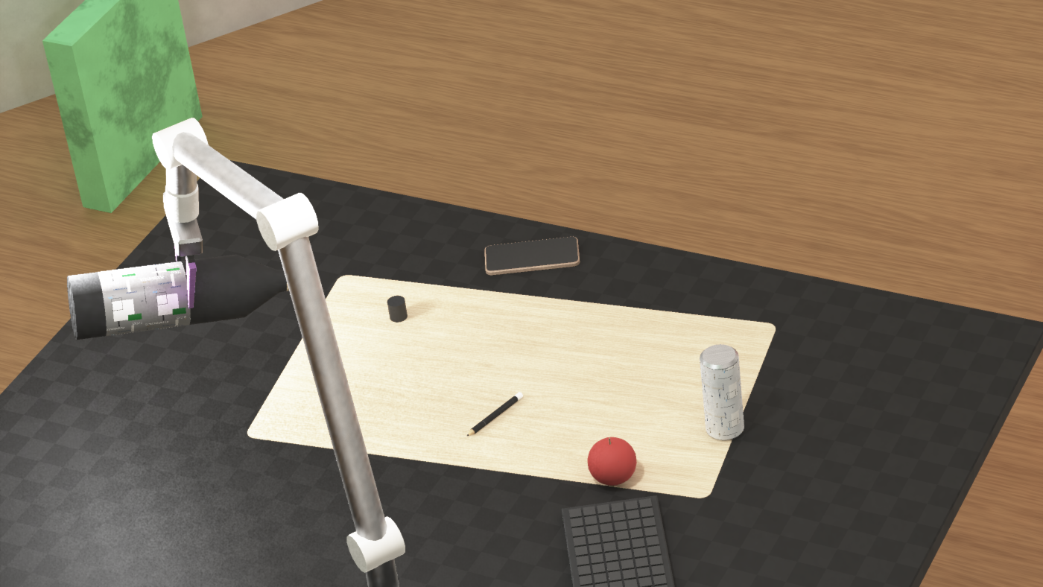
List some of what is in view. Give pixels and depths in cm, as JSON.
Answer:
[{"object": "can", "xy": [722, 392], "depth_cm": 388.4}, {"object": "phone", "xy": [532, 255], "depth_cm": 431.5}]

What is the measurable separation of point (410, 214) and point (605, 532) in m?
0.837

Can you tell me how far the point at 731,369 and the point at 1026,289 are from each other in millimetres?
1678

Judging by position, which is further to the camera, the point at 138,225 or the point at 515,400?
the point at 138,225

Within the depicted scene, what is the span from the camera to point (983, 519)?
4.909m

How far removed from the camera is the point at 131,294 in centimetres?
387.4

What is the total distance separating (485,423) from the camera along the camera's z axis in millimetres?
4015

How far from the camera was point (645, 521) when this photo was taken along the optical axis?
3802 millimetres

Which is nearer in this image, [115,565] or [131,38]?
[115,565]

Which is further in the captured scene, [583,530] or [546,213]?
[546,213]

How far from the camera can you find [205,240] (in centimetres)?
445.1

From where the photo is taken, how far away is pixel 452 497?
3.908m

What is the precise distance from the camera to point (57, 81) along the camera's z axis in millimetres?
5751

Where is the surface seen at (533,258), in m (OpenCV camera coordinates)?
(0.019, -0.053, 4.311)

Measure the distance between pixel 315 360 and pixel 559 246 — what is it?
91.3 centimetres

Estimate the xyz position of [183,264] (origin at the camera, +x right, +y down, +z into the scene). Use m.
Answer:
(-0.463, -0.040, 3.916)

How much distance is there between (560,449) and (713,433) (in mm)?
213

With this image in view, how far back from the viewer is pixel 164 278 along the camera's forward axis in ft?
12.763
